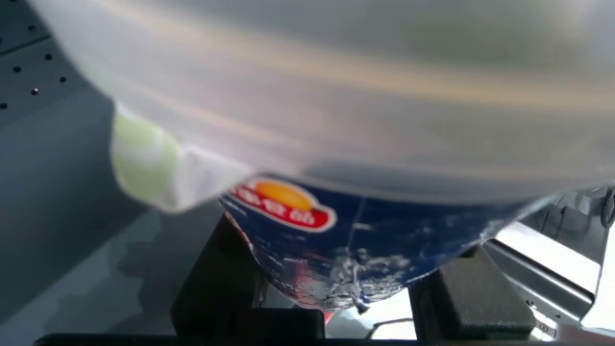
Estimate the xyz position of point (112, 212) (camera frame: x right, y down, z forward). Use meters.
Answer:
(-0.151, 0.028, 0.241)

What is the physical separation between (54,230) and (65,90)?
0.138 m

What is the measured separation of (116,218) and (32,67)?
15.1cm

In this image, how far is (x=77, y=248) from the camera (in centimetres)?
22.2

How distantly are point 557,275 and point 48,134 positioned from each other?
0.603m

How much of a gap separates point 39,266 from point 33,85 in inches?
6.27

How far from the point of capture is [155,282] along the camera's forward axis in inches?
8.75

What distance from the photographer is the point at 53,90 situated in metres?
0.279

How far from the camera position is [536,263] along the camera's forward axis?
43.8 centimetres

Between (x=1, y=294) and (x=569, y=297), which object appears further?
(x=569, y=297)

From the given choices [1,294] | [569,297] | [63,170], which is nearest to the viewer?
[1,294]

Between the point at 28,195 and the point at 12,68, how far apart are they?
0.346 feet

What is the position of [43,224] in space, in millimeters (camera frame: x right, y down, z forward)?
(-193, 35, 226)

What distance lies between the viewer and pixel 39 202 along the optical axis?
23.3 cm

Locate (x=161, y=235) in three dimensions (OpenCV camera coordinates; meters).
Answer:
(-0.112, 0.045, 0.240)

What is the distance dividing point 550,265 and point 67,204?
561 mm

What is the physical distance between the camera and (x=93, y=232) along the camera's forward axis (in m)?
0.230

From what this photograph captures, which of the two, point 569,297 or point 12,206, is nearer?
point 12,206

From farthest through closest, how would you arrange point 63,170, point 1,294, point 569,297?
1. point 569,297
2. point 63,170
3. point 1,294

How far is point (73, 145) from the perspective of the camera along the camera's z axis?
0.865ft

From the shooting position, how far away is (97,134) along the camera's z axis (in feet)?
0.899

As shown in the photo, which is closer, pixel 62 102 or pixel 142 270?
pixel 142 270

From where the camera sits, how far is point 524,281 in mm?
433
